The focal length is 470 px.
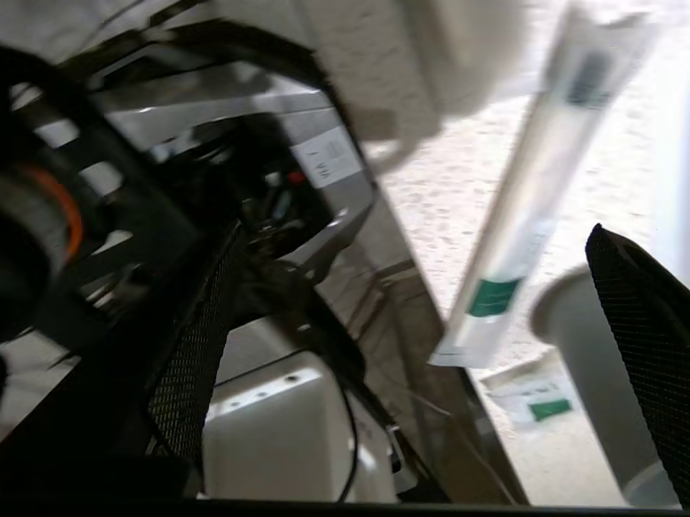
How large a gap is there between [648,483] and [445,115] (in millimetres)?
220

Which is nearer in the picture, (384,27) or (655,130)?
(384,27)

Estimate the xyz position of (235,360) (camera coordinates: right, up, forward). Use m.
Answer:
(-0.089, -0.085, 0.392)

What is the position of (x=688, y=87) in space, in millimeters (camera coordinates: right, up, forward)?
(163, 81, 209)

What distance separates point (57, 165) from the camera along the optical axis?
26.4cm

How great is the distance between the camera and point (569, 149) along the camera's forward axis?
215mm

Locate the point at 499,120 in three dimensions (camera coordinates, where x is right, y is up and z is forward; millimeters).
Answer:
(71, 63, 208)

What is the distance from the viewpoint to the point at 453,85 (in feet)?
0.641

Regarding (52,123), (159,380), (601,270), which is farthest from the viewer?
(52,123)

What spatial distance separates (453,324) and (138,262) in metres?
0.207

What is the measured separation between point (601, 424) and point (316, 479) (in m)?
0.210

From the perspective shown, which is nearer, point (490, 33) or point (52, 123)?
point (490, 33)

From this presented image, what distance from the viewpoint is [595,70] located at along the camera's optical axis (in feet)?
0.603

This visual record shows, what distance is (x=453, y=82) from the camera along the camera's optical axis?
0.195 meters

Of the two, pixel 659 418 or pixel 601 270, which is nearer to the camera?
pixel 659 418

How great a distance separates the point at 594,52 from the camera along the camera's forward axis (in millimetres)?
184

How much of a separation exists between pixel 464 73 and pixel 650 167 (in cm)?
12.3

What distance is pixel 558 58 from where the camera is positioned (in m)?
0.191

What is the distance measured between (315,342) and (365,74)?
30.1 centimetres

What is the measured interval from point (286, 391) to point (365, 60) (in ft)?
1.054

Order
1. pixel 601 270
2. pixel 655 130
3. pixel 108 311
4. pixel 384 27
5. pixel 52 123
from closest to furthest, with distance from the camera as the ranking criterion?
pixel 601 270 < pixel 384 27 < pixel 655 130 < pixel 52 123 < pixel 108 311

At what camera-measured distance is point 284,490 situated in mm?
360

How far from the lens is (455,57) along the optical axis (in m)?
0.188
